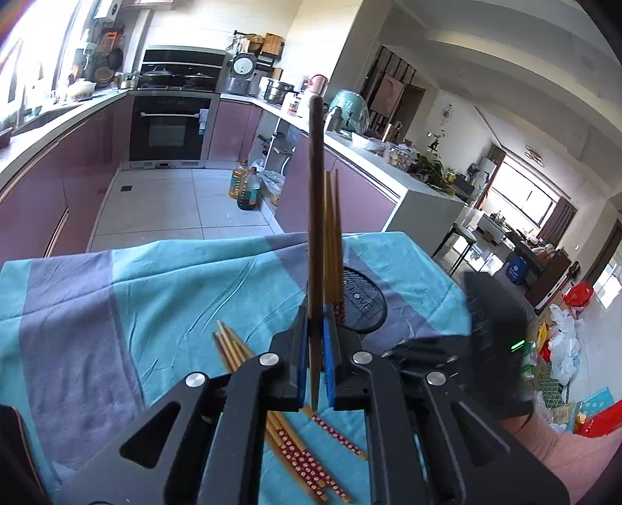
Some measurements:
Seen from the camera, the spot at 410,59 lies at a depth of 2.55 metres.
In terms of distance to the camera, between the dark chopstick near 316,218 and the spot at 151,134 the larger belongs to the spot at 151,134.
Looking through the camera, the spot at 291,208 is about 1.47 metres away.
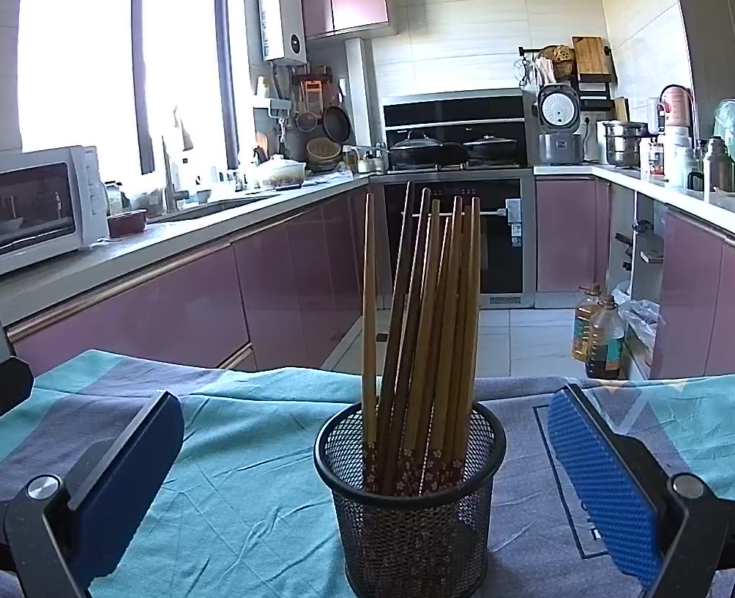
Seen from the camera, the spot at 446,25 lies at a depth of 2.43 metres.
Looking through the camera, the spot at 493,318 is about 2.33 metres away.
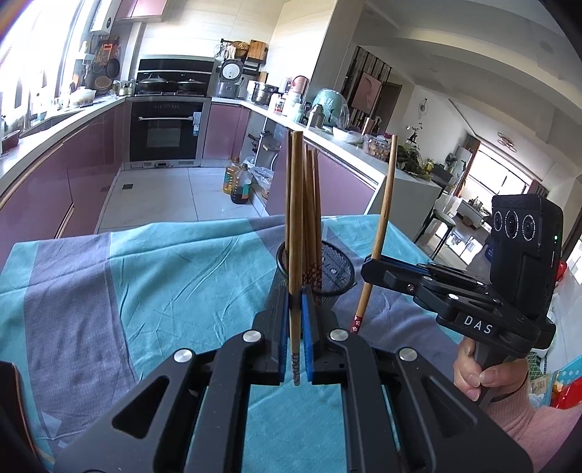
Seen from the camera, the oven near 166,131 lies at a depth of 1.78 metres.
Looking through the camera, the spot at 338,146 is about 0.93 metres away.
